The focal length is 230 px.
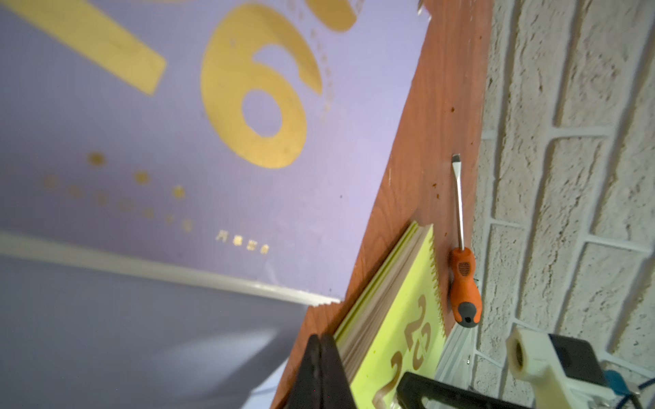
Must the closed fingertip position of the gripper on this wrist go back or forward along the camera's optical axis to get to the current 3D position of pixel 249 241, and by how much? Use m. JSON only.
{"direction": "back", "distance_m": 0.020}

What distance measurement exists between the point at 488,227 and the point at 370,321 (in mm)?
316

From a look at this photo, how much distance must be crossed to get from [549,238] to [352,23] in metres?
0.371

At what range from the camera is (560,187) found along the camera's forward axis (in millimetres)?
273

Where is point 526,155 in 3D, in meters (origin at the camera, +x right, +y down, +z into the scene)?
(0.250, -0.060, 0.282)

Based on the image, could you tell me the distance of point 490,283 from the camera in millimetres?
382

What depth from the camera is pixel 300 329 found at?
0.338 feet

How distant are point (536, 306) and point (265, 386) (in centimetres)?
43.3

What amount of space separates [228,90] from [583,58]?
1.116 feet

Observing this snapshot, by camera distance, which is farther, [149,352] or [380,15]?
[380,15]

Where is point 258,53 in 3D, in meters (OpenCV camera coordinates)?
(-0.019, -0.042, 0.068)

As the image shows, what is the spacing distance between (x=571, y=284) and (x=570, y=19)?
0.965 ft

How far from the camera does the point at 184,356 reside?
7.0 cm

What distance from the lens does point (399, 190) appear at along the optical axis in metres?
0.150

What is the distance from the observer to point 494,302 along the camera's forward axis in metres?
0.390

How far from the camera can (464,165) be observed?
25.0cm

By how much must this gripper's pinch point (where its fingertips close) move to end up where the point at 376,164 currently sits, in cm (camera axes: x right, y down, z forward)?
(2.7, -7.1, 2.5)

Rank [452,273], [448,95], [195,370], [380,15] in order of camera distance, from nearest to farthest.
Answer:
[195,370] < [380,15] < [448,95] < [452,273]

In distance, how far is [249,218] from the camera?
7.3cm

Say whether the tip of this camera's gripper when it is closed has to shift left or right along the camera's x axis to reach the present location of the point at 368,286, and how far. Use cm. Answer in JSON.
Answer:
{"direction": "right", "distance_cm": 2.6}

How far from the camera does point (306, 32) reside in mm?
77

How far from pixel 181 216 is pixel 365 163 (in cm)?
7.9

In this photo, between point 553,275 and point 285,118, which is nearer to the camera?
point 285,118

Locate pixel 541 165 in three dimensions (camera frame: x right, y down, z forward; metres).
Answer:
(0.263, -0.048, 0.277)

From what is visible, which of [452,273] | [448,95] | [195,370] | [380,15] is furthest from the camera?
[452,273]

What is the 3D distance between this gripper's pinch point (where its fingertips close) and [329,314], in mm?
21

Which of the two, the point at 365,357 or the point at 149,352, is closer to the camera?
the point at 149,352
